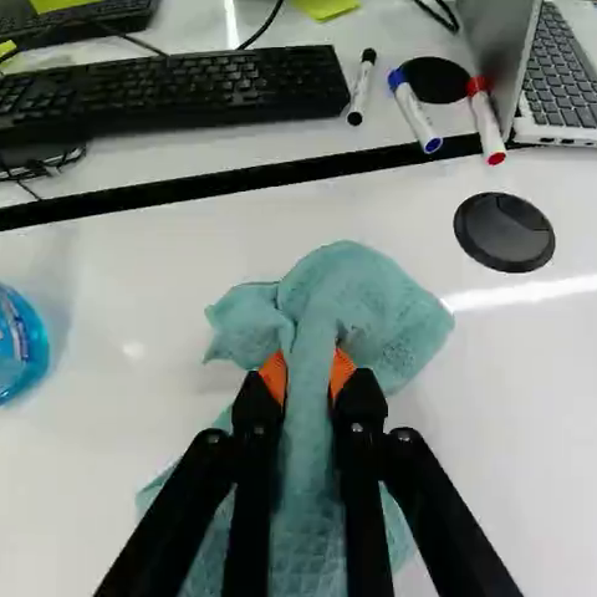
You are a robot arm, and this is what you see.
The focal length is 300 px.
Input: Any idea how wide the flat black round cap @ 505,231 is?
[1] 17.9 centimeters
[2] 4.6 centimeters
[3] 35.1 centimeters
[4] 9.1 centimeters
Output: 4
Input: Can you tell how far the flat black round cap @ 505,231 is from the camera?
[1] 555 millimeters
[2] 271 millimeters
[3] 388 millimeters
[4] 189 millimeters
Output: 2
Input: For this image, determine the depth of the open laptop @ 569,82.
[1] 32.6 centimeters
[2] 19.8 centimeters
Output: 1
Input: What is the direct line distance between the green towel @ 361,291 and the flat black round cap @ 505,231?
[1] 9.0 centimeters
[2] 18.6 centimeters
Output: 2
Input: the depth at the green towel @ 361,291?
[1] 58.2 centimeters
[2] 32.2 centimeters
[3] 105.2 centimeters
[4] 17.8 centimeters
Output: 4
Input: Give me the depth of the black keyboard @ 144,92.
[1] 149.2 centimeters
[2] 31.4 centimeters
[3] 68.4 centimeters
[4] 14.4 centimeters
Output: 2
